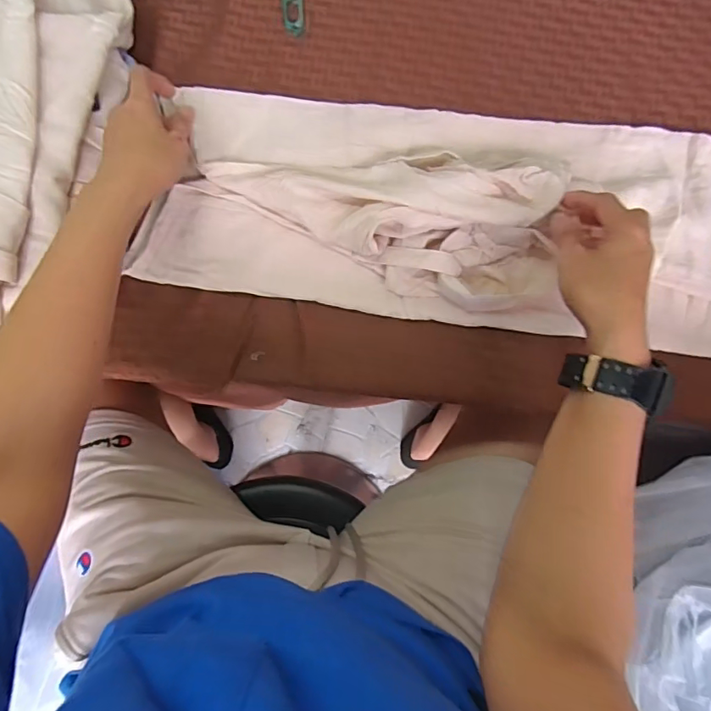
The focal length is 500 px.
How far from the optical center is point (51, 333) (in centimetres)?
32.0

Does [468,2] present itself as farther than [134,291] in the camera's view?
Yes

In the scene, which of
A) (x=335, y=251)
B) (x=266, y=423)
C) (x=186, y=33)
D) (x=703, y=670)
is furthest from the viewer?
(x=266, y=423)

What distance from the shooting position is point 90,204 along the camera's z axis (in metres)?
0.347

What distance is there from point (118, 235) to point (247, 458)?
0.774m

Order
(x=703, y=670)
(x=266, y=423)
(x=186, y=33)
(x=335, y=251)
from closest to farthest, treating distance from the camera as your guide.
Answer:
(x=703, y=670) < (x=335, y=251) < (x=186, y=33) < (x=266, y=423)

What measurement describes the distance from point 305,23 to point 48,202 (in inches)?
12.83

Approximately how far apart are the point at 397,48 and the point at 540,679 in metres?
0.566

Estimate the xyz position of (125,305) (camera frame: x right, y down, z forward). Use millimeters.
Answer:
(-222, -48, 469)

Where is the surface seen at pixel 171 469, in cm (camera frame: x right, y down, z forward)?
(-21.2, 13.1, 56.0)

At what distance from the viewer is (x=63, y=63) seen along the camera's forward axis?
1.412 ft

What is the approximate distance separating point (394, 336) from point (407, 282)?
5.2 cm

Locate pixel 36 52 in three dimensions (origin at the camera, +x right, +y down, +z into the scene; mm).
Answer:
(-280, -265, 424)

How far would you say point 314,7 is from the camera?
534mm

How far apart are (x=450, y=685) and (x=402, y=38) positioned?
0.585 meters

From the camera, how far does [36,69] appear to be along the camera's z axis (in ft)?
1.383

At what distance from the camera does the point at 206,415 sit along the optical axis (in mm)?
1098

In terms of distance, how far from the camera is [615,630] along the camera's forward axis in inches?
12.45

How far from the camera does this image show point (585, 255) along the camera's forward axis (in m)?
0.369

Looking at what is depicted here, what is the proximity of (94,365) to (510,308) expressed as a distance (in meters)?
0.354

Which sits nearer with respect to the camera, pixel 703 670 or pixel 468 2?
pixel 703 670

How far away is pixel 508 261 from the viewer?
0.479 m
